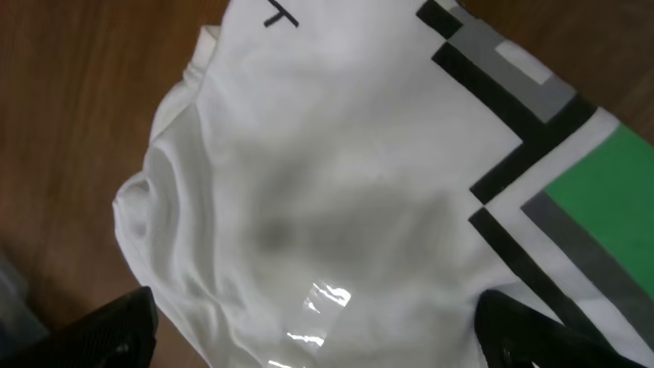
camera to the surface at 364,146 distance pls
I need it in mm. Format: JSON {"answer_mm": 122}
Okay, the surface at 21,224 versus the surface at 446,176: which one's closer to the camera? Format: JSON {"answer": "surface at 446,176"}
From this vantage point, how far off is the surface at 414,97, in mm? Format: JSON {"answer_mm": 113}
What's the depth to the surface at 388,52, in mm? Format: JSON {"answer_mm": 114}
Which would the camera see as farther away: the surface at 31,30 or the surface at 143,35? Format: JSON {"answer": "surface at 31,30"}
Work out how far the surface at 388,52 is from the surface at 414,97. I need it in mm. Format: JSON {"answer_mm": 18}
